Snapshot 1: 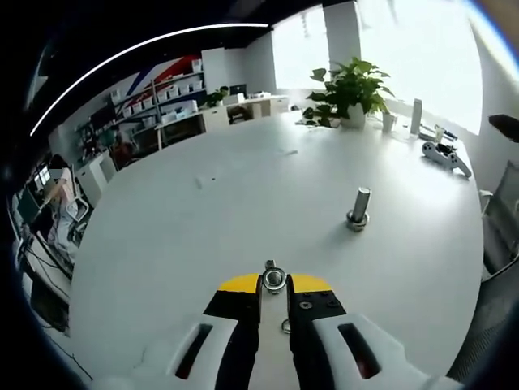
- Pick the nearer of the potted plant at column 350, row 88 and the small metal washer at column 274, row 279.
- the small metal washer
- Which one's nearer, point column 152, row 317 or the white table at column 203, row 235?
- point column 152, row 317
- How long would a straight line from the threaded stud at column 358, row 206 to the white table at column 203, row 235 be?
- 25.2 cm
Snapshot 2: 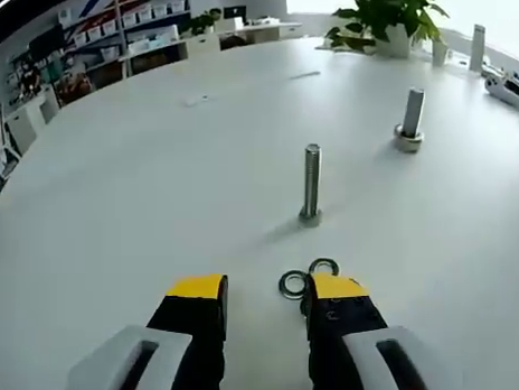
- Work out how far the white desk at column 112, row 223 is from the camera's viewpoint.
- 18.1 cm
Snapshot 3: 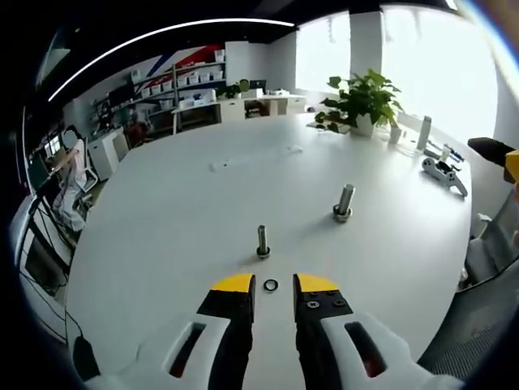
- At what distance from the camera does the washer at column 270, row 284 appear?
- 20.6 cm
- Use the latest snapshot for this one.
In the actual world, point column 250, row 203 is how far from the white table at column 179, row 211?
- 15.4 cm
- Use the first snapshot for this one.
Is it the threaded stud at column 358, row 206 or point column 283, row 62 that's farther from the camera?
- point column 283, row 62
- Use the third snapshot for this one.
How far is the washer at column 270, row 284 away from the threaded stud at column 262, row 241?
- 6.1 cm
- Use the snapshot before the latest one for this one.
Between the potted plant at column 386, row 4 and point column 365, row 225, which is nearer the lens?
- point column 365, row 225
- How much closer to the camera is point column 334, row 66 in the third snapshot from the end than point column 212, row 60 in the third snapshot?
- 121.4 cm
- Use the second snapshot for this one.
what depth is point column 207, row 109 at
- 34.5 cm
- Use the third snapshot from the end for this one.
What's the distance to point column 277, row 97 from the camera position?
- 288.9 cm
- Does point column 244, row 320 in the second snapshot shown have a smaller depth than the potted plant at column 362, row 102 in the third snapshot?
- yes
